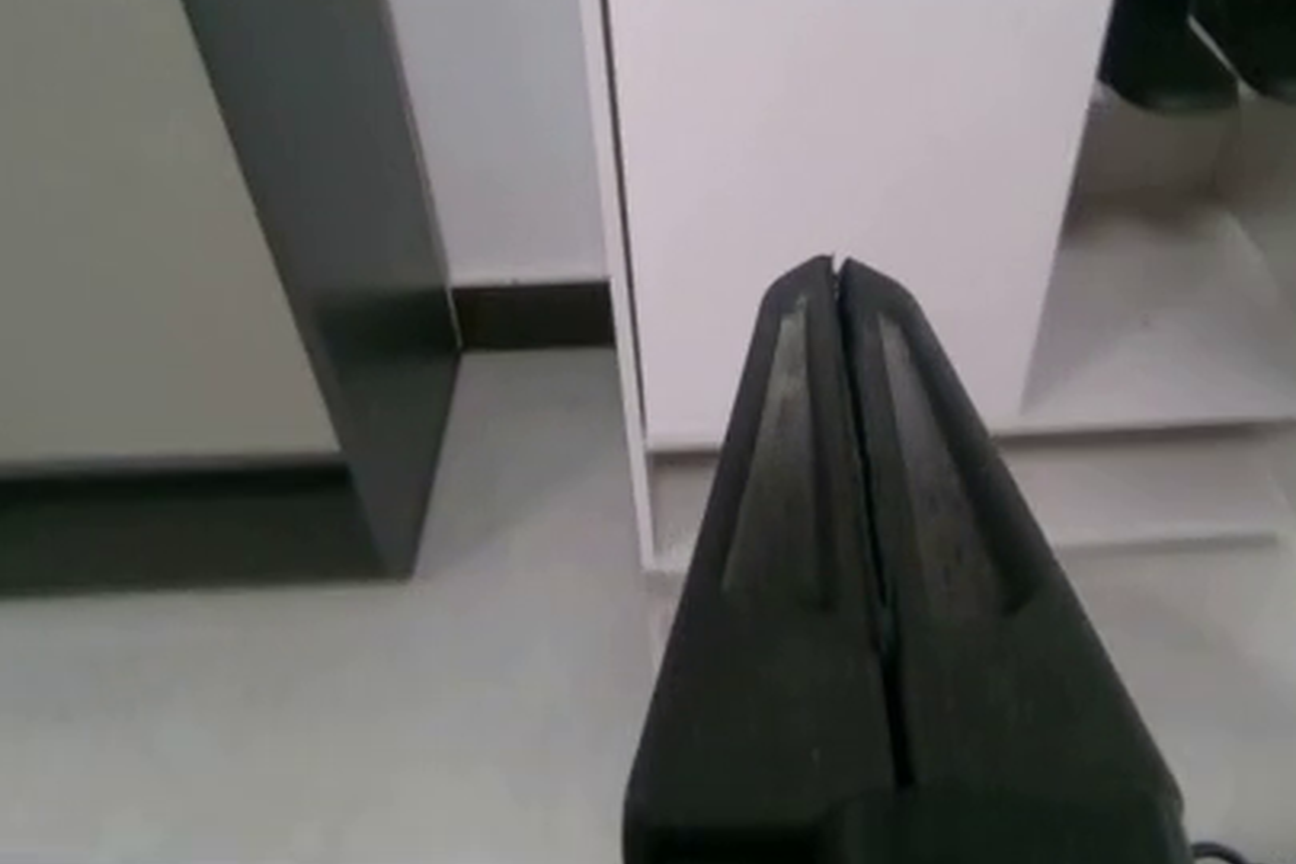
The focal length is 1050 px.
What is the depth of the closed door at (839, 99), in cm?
48.1
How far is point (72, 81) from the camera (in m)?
0.446
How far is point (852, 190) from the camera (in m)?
0.508
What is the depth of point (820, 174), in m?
0.501
